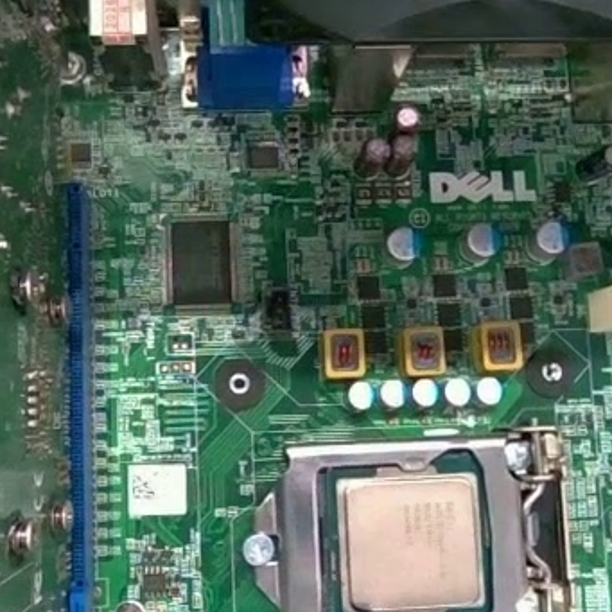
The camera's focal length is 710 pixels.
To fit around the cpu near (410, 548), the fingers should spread 32 mm.
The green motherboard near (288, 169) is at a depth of 174 mm.
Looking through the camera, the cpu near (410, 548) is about 160 mm away.
